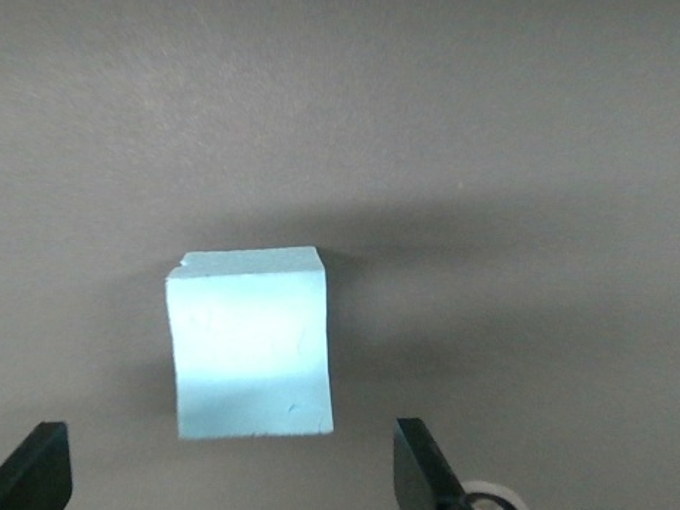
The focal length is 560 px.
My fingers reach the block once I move 3 millimeters to the right, 38 millimeters up and 32 millimeters forward.
